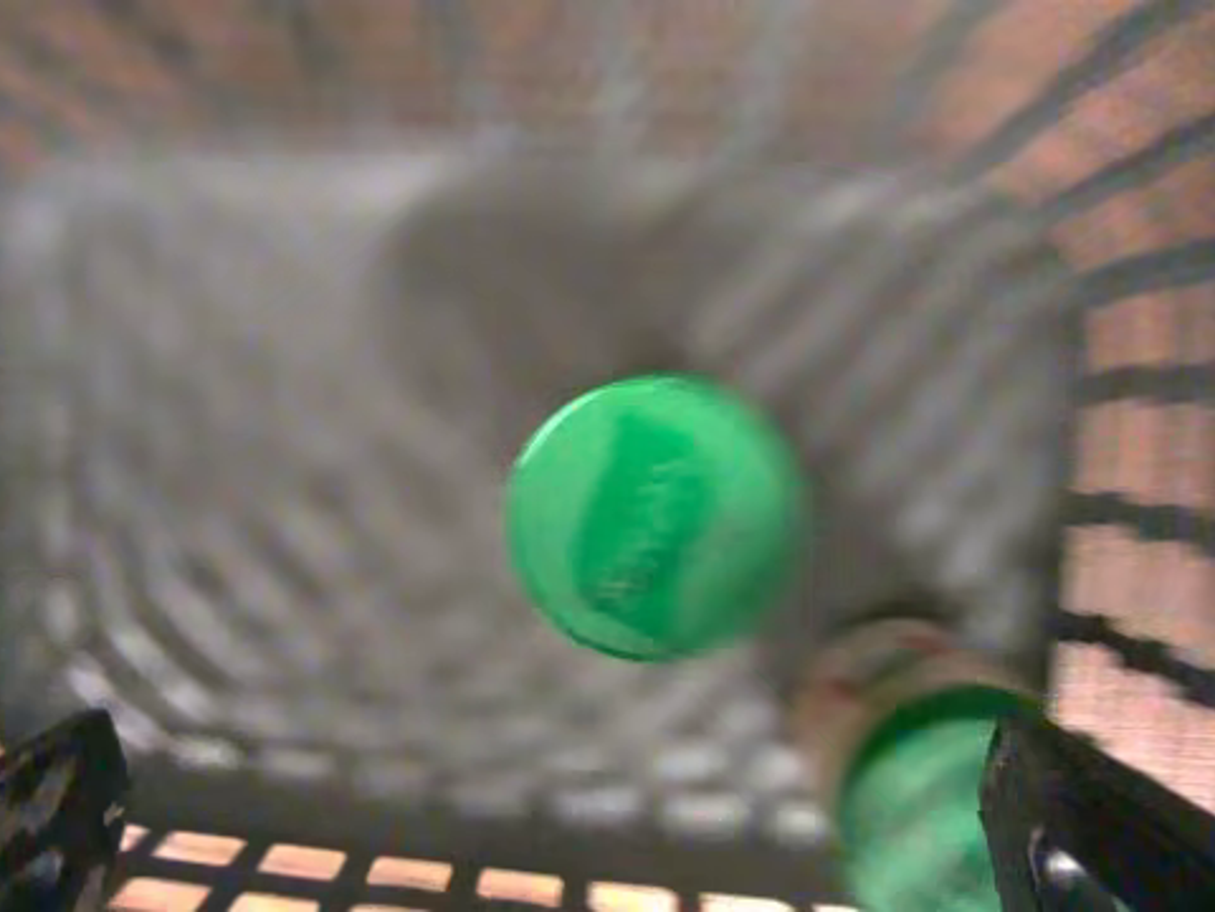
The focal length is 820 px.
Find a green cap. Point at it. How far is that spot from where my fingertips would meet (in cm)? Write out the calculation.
Where the fingertips would meet: at (563, 755), depth ≈ 9.5 cm
Green cap: at (654, 497), depth ≈ 19.3 cm
Ahead = object depth − fingertip depth = 19.3 − 9.5 = 9.8 cm
Right of the fingertips ≈ 2.1 cm
Down from the fingertips ≈ -2.4 cm
Straight-line distance = √(ahead² + right² + down²) = √(9.8² + 2.1² + (-2.4)²) = 10.3 cm
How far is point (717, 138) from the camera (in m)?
0.242
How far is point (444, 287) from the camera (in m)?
0.278
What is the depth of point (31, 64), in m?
0.230
